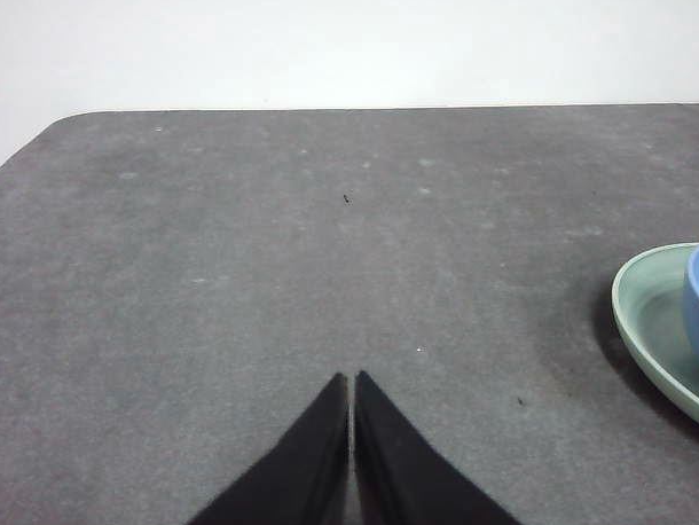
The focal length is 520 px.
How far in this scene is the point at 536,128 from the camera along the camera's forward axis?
25.23 inches

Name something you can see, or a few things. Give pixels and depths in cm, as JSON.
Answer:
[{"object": "green plate", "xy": [653, 332], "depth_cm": 31.6}]

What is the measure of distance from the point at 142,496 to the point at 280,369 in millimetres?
93

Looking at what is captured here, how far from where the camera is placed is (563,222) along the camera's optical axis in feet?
1.45

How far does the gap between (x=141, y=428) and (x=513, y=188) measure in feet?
1.25

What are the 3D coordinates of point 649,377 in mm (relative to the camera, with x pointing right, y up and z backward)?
(157, -60, -273)

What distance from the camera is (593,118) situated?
67.1 cm

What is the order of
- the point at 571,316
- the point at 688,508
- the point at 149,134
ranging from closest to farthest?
the point at 688,508, the point at 571,316, the point at 149,134

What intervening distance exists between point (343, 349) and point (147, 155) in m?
0.37

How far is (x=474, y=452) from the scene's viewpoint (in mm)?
249

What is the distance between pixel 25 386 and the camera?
0.28m

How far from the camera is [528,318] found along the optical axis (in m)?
0.33

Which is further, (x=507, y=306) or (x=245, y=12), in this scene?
(x=245, y=12)

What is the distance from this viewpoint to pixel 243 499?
7.4 centimetres

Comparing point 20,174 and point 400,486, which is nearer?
point 400,486

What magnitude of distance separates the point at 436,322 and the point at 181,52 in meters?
0.51

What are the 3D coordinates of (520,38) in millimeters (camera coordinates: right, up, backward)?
(217, 284, -661)

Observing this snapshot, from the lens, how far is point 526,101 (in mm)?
705
